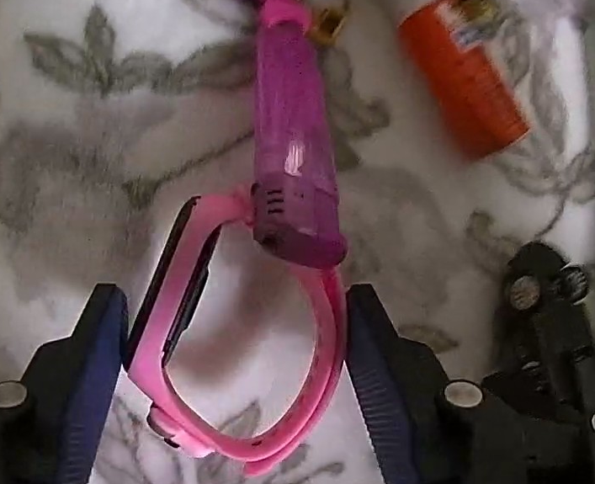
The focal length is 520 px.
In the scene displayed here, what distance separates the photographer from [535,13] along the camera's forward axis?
17.9cm

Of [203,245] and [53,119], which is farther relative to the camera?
[53,119]

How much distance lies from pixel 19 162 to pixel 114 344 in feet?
0.221

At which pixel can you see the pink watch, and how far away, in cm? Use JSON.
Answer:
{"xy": [232, 344], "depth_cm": 14.5}

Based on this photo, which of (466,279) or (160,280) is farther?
(466,279)

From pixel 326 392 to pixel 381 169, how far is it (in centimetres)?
7.3

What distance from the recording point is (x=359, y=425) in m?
0.153

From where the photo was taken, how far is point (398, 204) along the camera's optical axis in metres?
0.159

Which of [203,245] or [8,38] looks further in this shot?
[8,38]

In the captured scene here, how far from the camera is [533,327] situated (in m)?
0.148

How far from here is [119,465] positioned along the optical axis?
0.136 meters

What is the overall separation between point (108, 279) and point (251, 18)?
0.091 m

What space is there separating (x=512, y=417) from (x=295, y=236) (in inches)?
2.16

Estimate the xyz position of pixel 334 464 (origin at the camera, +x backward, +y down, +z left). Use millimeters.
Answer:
(-151, 69, -13)

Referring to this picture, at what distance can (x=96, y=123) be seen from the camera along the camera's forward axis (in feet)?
0.455

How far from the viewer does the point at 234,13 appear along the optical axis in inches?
5.90

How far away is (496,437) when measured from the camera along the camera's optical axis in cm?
7.1

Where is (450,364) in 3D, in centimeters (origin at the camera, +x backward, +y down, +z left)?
(-16.2, 4.1, -5.0)
